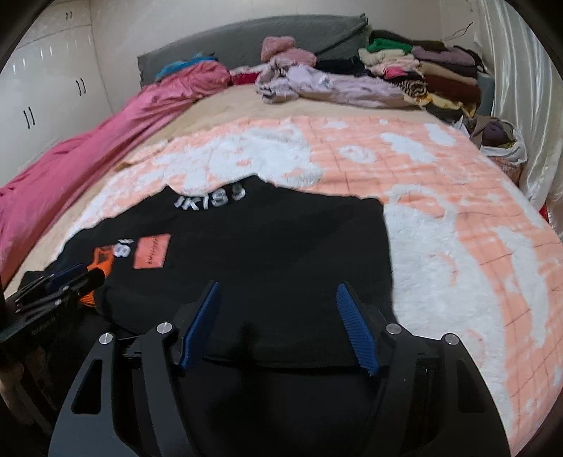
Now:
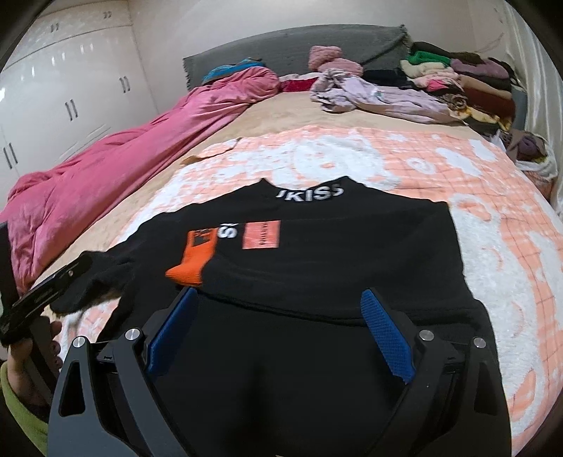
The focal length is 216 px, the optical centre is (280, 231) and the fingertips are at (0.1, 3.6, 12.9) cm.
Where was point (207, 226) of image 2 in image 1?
[110, 242]
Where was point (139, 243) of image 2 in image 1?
[64, 262]
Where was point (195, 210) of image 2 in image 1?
[108, 225]
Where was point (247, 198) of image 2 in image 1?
[150, 208]
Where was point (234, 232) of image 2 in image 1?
[127, 250]
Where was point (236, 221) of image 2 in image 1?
[133, 237]
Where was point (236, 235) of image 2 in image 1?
[129, 254]
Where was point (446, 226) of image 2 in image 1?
[374, 231]
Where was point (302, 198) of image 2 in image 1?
[198, 205]
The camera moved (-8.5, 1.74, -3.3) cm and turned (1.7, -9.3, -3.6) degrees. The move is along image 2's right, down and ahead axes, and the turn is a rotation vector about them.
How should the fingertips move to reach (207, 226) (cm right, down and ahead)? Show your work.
Same point in image 1: (110, 242)
Lens distortion: too large to triangulate
Depth ≈ 28.7 cm
Right of the camera ≈ -10.0 cm
Down from the camera ≈ -0.7 cm
From the fingertips = (right, down, depth) − fingertips = (-10.0, -0.7, 28.7) − (0.1, 3.6, 12.9) = (-10.1, -4.3, 15.8) cm
Between the fingers? no
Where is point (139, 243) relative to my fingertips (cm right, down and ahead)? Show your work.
Same point in image 1: (64, 262)
Lens distortion: too large to triangulate
Depth ≈ 28.5 cm
Right of the camera ≈ -21.9 cm
Down from the camera ≈ 1.9 cm
From the fingertips = (right, down, depth) − fingertips = (-21.9, 1.9, 28.5) − (0.1, 3.6, 12.9) = (-22.0, -1.7, 15.6) cm
Between the fingers? no
